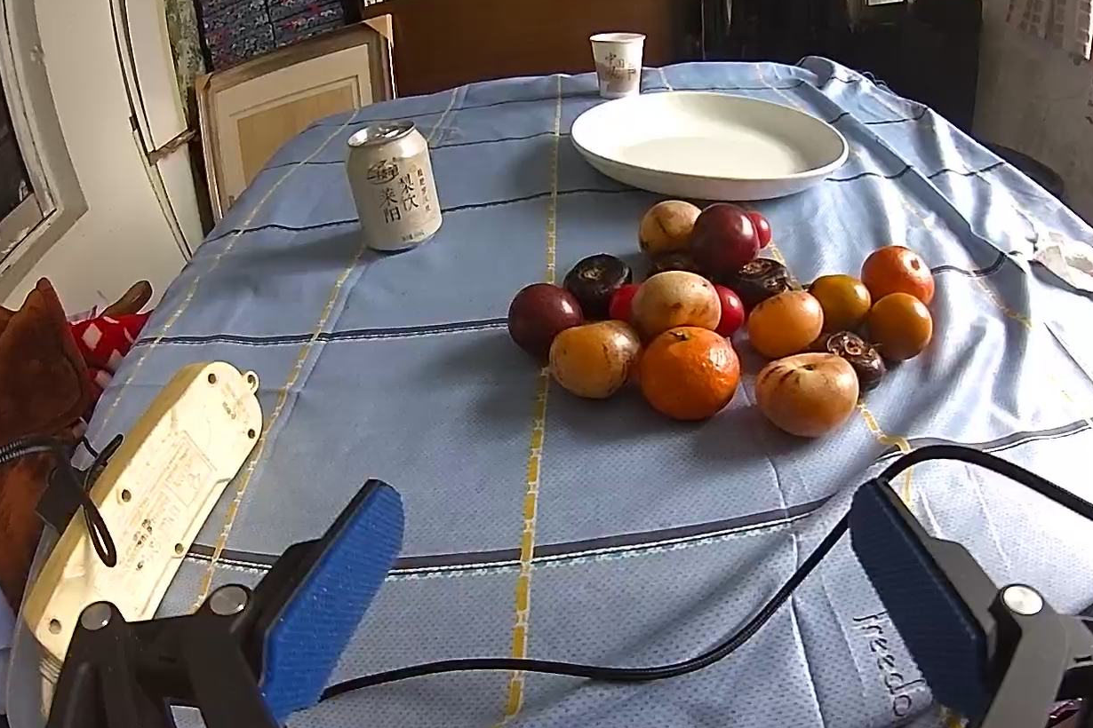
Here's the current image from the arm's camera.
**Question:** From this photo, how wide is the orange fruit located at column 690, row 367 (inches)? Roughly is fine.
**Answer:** about 2 in

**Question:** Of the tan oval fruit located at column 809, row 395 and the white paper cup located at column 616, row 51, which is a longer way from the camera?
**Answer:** the white paper cup

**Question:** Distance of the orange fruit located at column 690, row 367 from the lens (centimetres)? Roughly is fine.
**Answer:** about 24 cm

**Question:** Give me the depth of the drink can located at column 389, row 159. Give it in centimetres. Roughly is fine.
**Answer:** about 35 cm

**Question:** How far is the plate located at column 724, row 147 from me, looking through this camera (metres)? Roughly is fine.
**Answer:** about 0.52 m

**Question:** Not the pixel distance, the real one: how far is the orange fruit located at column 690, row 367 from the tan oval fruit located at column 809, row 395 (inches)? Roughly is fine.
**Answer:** about 2 in

